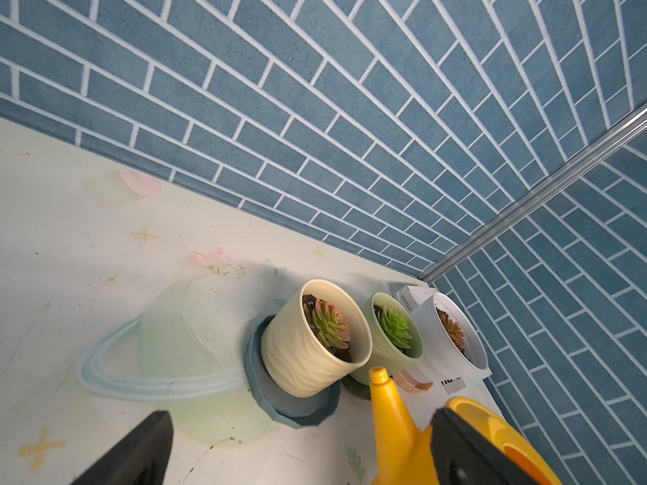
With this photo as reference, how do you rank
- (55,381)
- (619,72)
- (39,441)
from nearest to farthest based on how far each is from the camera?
(39,441) < (55,381) < (619,72)

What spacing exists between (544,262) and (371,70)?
2.042 feet

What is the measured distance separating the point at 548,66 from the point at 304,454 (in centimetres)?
67.4

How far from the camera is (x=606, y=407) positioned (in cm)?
58.1

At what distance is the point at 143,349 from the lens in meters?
0.25

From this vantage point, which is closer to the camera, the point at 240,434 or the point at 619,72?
the point at 240,434

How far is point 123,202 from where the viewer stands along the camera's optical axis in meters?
0.34

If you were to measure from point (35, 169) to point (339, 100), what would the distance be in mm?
407

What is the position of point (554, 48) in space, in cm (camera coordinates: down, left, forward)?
(-29.0, -36.6, 49.1)

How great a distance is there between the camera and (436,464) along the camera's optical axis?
0.09 meters

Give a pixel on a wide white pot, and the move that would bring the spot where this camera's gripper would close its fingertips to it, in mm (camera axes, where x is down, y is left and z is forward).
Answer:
[430, 336], offset (80, -169, 333)

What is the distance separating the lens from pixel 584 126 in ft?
2.10

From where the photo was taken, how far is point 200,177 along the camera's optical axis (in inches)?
18.13

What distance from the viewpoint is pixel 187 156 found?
1.413ft

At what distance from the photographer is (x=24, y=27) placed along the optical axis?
0.934 ft

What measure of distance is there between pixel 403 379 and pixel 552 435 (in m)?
0.46

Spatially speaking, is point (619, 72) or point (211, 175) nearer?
point (211, 175)

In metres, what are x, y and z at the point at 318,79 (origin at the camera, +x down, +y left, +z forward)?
(-0.222, 0.010, 0.412)
